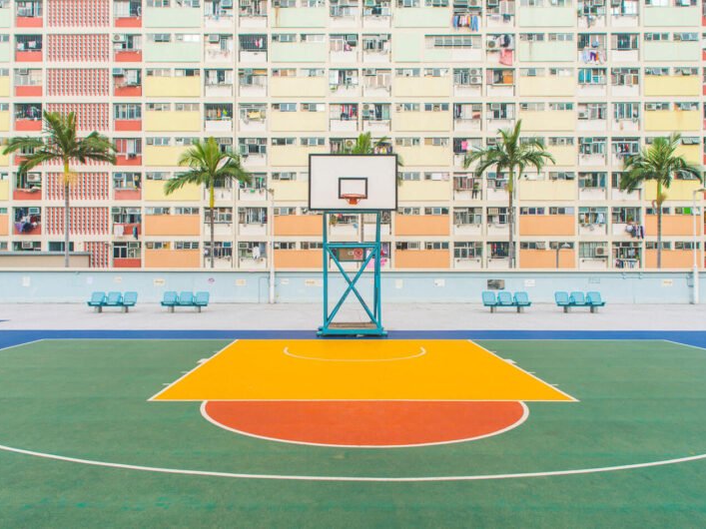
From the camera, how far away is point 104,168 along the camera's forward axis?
53.6 meters

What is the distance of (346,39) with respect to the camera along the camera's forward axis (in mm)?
53780

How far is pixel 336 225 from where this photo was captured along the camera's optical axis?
2105 inches

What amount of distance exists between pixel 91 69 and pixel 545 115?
4221 centimetres

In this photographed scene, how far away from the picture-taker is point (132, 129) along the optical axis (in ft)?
177

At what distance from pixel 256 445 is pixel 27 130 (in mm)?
55212

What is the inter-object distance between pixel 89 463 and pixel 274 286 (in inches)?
1137

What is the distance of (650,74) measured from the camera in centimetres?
5376

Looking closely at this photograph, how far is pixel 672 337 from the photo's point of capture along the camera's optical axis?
2280 centimetres

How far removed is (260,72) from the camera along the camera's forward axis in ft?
177

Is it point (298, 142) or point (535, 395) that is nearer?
point (535, 395)

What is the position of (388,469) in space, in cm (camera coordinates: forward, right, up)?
(837, 52, -295)

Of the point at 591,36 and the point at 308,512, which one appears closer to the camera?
the point at 308,512

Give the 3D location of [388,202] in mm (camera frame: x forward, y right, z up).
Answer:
(22644, 1401, 2429)

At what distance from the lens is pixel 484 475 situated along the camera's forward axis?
8.18 m

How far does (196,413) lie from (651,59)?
2226 inches

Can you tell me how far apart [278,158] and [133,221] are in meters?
14.6

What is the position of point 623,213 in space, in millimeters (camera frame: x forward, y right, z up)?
(54126, 25159, 4780)

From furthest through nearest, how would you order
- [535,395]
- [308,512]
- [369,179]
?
1. [369,179]
2. [535,395]
3. [308,512]

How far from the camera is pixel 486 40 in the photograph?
53719 mm

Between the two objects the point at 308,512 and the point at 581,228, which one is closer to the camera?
the point at 308,512

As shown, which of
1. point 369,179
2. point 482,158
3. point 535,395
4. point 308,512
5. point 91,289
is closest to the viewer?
point 308,512

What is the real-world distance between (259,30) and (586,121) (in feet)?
103
